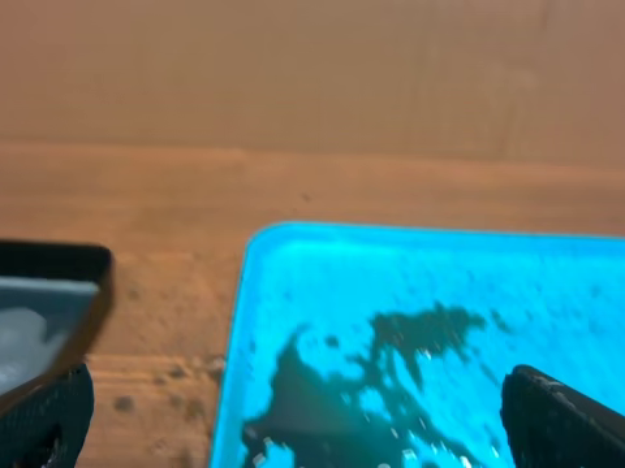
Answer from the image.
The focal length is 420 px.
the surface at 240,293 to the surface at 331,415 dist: 113 mm
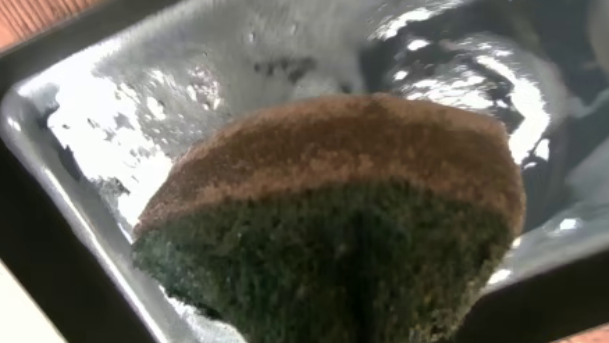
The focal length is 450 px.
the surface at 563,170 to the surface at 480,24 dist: 74 mm
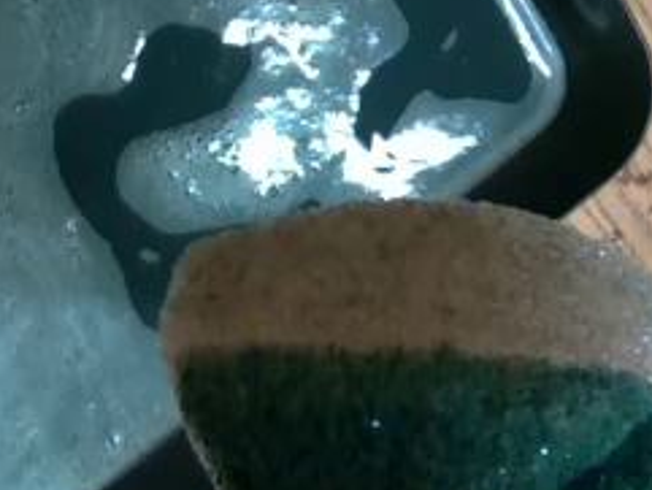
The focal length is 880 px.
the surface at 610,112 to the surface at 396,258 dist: 180 mm
